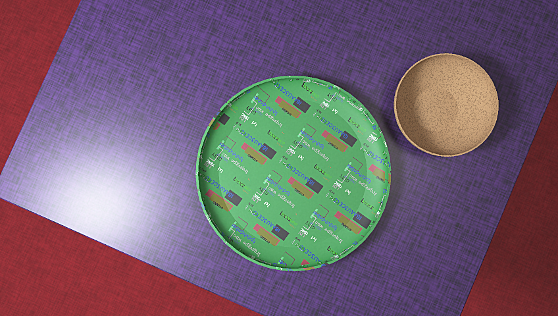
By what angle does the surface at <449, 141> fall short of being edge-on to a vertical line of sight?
54 degrees
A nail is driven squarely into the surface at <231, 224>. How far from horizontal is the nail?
69 degrees
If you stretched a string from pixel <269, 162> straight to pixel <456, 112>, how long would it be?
27 centimeters
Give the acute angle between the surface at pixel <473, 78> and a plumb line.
39 degrees
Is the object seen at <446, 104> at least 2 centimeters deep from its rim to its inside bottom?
yes
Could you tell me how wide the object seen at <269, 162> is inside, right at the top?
25 centimeters
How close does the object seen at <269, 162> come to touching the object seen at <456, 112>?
2 centimeters
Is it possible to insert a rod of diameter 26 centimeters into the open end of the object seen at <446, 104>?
no
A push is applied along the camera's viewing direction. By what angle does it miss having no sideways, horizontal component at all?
2 degrees
